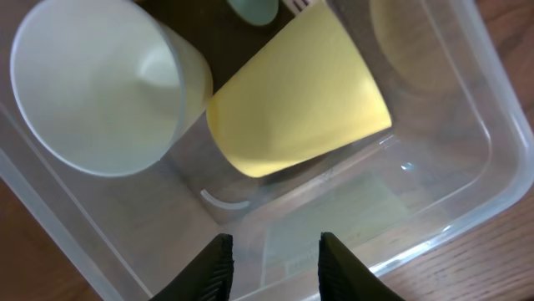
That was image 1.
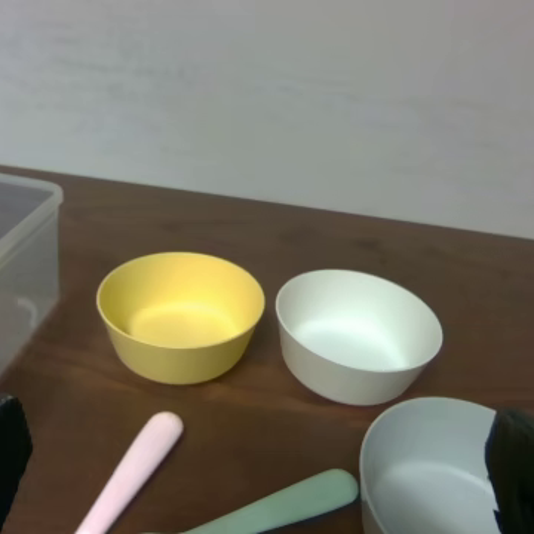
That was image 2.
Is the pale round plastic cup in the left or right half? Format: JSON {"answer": "right"}
